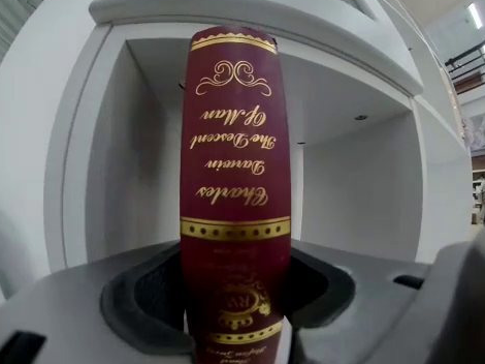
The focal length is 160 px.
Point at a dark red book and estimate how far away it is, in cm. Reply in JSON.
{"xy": [235, 135], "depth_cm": 6.4}
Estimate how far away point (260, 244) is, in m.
0.06
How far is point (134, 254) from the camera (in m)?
0.07
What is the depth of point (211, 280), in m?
0.06
